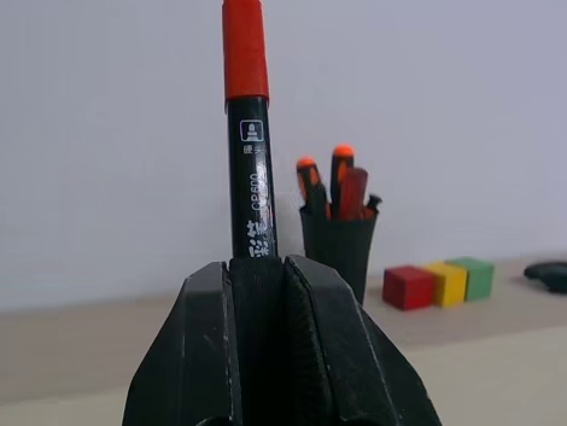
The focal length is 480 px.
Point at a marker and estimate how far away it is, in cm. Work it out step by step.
Location: (342, 152)
Edges: (336, 218), (345, 145)
Size in pixels = √((345 − 336)² + (218 − 145)²) = 74 px
Physical size ≈ 7.9 cm
Depth = focal length × physical size / size in pixels = 480 × 7.9 / 74 = 51.2 cm
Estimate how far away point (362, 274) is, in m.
0.52
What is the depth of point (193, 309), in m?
0.07
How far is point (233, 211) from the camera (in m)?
0.10
